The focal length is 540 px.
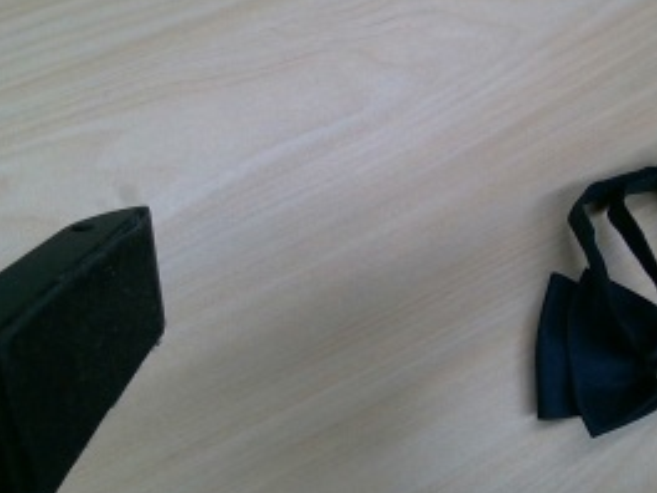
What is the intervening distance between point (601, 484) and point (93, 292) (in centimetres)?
16.4

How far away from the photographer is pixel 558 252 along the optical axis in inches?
7.23

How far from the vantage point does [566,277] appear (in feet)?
0.587

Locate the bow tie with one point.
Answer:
(608, 344)

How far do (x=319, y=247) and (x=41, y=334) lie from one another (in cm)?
12.0

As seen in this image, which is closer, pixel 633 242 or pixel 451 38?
pixel 633 242

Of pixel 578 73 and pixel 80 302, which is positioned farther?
pixel 578 73

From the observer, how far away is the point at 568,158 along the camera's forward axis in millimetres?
192

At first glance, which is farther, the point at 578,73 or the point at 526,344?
the point at 578,73

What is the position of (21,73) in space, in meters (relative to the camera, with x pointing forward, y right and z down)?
(0.199, -0.106, -0.061)

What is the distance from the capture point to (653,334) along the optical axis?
16.4cm

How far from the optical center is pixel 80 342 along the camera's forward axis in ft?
0.252

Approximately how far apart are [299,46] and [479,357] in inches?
5.11

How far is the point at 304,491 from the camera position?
168 mm

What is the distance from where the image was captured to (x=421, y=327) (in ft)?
0.585

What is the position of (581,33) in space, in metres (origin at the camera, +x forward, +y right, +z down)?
(0.204, 0.102, -0.086)

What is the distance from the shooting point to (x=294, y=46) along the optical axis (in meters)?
0.202

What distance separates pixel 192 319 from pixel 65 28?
4.60 inches
